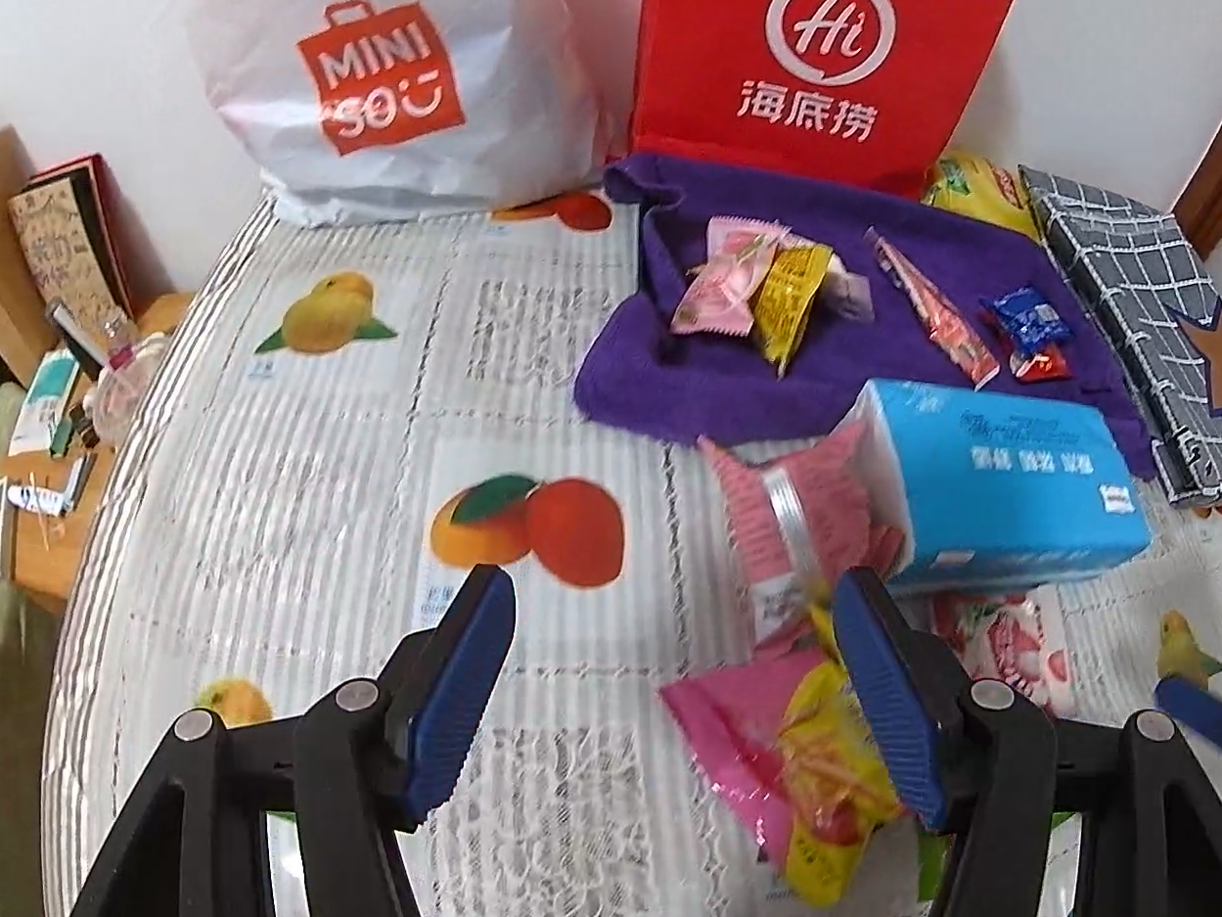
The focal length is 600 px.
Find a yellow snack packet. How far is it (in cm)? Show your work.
Pixel: (784, 300)
Edge pixels: (764, 355), (805, 244)
Apparent size = sqrt((805 - 764)**2 + (355 - 244)**2) = 118 px
Physical size ~ 6.3 cm
Depth = focal length * physical size / apparent size = 600 * 6.3 / 118 = 32.0 cm
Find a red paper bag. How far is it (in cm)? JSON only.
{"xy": [822, 4], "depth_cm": 29.9}
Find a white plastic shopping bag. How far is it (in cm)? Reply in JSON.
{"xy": [377, 22], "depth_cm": 24.2}
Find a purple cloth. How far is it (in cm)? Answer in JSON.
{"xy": [643, 380], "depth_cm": 26.6}
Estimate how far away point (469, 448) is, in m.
0.267
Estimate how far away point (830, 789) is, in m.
0.168
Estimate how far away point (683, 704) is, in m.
0.205
